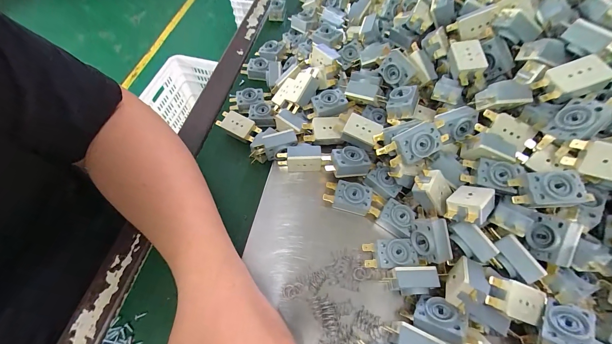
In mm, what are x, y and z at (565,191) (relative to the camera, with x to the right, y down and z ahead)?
(201, 15, 207)

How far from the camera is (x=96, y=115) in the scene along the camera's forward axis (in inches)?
10.02

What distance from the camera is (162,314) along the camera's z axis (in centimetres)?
25.1

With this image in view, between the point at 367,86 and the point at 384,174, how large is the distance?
3.75 inches

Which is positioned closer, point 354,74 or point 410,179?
point 410,179

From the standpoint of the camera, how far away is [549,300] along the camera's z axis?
0.682 feet

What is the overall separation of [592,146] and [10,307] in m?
0.505

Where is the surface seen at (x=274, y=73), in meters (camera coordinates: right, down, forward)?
(-0.045, -0.138, 0.375)

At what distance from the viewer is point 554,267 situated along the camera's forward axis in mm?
215

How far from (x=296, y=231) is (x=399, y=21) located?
32.3 cm

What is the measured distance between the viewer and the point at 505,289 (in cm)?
20.5

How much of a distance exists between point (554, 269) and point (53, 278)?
0.446 m

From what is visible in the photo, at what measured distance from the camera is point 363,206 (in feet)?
0.871

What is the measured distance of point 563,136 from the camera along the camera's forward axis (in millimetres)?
224

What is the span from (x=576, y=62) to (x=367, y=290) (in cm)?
26.9

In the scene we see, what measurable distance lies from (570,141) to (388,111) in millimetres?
149

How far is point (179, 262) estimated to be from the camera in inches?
7.96

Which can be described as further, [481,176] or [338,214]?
[338,214]

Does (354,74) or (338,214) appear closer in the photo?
(338,214)

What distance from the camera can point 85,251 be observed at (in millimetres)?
275

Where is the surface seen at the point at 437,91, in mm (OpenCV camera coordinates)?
(139, -85, 284)
